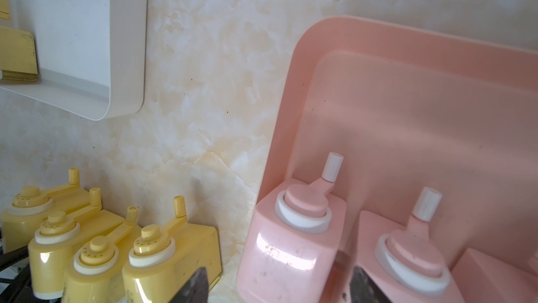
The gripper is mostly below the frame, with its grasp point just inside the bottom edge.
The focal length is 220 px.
Q: What forward advance puts the fingertips level with the pink tray at (466, 117), in cm?
A: 8.1 cm
Q: Check the distance from my fingertips to the end pink sharpener at (297, 221). [cm]
A: 3.4 cm
Q: Horizontal alignment with the pink tray at (466, 117) requires moving which way, left or right?
A: right
Q: In the image seen by the wrist camera, must the arm shift upward or downward to aim at the pink tray at (466, 117)?
A: up
